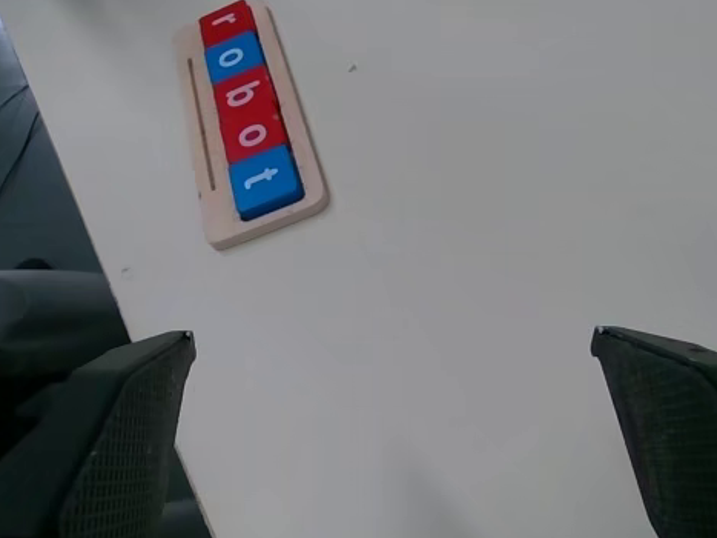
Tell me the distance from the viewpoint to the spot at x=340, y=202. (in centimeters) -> Roughly 29.3 cm
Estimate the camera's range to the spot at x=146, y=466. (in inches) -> Roughly 3.0 in
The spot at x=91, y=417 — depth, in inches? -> Roughly 2.6 in
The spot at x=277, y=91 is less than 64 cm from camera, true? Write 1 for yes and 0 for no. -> 1
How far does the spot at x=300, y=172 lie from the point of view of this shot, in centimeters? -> Roughly 30.2 cm
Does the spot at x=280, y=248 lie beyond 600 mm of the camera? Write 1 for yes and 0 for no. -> 0
